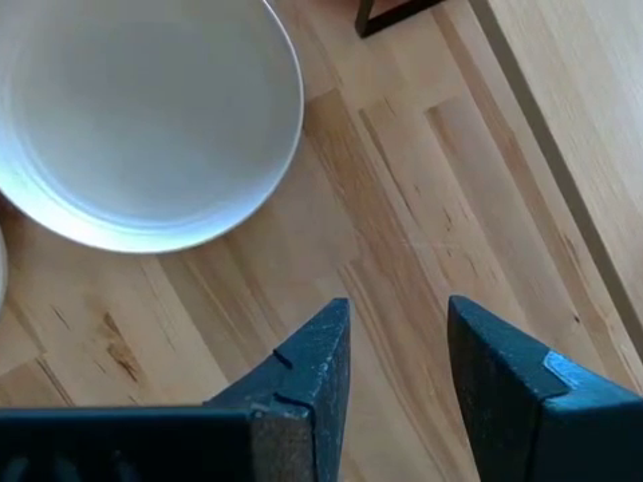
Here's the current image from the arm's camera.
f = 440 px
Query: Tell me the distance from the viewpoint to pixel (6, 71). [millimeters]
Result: Its depth is about 286 mm.
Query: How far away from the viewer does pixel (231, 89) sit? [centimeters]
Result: Its depth is about 31.5 cm.
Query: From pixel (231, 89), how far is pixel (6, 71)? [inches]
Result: I get 5.3 in.
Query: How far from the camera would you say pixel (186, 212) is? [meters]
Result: Approximately 0.306 m.
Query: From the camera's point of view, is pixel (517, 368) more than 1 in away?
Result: yes
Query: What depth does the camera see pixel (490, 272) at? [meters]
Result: 0.337 m from the camera.
